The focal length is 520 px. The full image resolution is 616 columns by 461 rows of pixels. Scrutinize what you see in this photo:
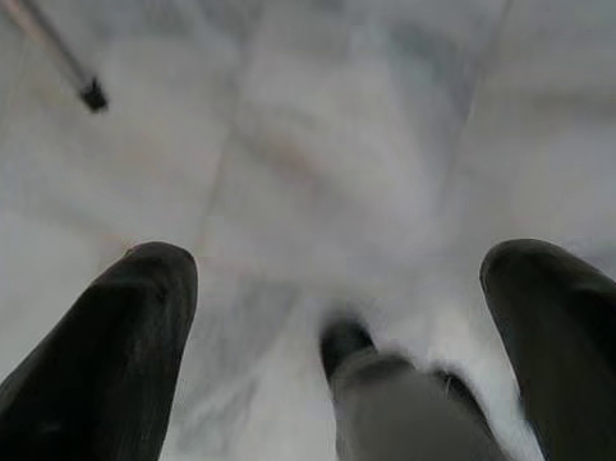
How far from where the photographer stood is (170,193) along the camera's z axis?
63.4 cm

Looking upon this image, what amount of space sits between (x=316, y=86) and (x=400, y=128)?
11.3cm

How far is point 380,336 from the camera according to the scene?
635mm

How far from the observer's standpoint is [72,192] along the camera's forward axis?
2.090ft

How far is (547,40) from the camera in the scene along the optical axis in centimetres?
61.3

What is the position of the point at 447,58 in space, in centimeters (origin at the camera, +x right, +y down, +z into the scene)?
(16.7, -20.5, 61.5)

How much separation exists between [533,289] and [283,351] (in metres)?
0.577

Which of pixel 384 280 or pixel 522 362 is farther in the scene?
pixel 384 280

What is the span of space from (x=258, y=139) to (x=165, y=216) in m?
0.148

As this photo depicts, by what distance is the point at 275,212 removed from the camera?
0.631 meters

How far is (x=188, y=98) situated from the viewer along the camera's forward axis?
0.625m

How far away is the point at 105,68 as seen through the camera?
621mm

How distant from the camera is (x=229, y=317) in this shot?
0.639m

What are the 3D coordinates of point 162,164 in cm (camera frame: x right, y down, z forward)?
(-17.6, -8.1, 63.1)

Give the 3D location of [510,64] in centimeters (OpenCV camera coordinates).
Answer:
(24.2, -19.8, 61.5)

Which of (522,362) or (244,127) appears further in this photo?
(244,127)

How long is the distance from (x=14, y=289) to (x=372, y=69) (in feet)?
1.711

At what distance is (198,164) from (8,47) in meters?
0.268

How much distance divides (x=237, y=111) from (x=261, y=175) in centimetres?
8.2

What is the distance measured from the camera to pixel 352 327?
2.068 feet

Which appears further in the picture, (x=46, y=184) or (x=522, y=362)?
(x=46, y=184)
